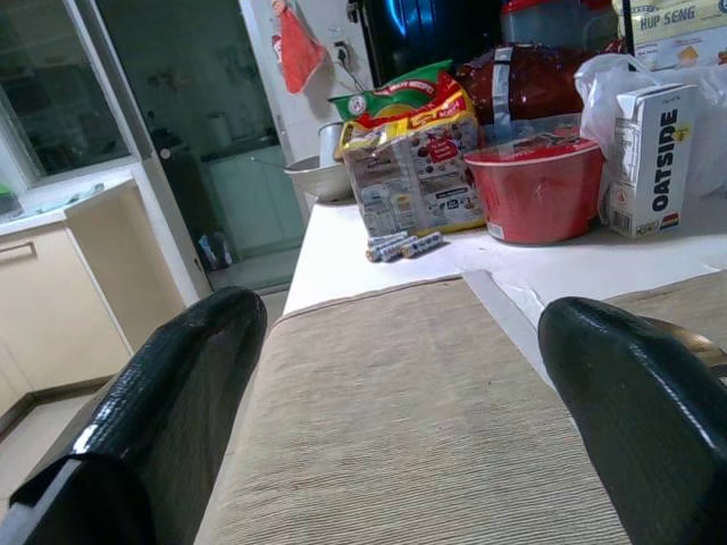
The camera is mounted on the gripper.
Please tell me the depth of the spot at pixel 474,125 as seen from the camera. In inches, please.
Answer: Approximately 18.4 in
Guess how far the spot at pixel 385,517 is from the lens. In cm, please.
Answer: Approximately 19.8 cm
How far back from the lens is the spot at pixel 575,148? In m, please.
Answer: Approximately 0.382 m
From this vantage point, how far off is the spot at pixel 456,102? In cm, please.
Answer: Approximately 47.0 cm
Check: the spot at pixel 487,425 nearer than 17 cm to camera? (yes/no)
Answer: No
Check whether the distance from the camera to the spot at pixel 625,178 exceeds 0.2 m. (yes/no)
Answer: Yes
